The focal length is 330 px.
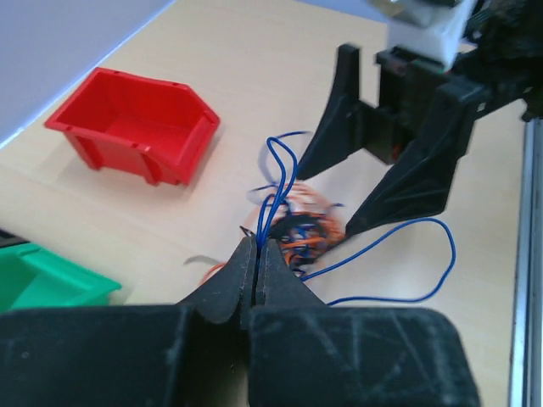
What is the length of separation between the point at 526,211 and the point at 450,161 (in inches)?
12.04

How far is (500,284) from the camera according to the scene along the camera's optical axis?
0.384 metres

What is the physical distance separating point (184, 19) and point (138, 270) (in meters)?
0.530

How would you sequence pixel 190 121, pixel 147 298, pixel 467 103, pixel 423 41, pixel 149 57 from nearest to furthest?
pixel 467 103 → pixel 423 41 → pixel 147 298 → pixel 190 121 → pixel 149 57

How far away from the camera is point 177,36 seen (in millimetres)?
631

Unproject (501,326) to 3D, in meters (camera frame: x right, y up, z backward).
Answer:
(0.248, -0.129, -0.358)

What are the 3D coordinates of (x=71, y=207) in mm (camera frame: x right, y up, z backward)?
(-262, 1, -427)

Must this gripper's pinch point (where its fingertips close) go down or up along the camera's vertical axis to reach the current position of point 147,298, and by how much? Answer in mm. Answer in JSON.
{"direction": "down", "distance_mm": 84}

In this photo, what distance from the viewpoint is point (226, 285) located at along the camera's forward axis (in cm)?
9.1

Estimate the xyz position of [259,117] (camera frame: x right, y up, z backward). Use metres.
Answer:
(-0.023, 0.142, -0.520)

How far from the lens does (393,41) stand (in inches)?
9.61

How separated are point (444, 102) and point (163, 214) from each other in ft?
1.114

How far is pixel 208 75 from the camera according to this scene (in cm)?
57.0

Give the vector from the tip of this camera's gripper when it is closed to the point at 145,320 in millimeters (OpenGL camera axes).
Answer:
(-7, 5, 117)

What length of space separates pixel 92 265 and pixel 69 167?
0.163m

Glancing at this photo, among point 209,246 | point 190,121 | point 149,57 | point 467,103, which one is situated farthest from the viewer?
point 149,57

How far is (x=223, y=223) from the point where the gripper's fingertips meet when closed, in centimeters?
27.5

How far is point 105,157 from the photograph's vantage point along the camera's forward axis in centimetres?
43.6

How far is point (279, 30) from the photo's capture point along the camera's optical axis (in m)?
0.646

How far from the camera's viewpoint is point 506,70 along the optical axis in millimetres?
242

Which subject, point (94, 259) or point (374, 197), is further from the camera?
point (94, 259)

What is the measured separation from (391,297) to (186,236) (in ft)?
0.825

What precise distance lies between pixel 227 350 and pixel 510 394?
1.308 feet

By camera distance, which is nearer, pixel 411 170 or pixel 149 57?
pixel 411 170

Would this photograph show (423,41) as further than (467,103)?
Yes

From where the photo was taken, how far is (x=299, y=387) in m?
0.029

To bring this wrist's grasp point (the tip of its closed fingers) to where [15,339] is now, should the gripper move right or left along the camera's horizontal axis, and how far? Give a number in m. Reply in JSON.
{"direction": "left", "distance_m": 0.019}
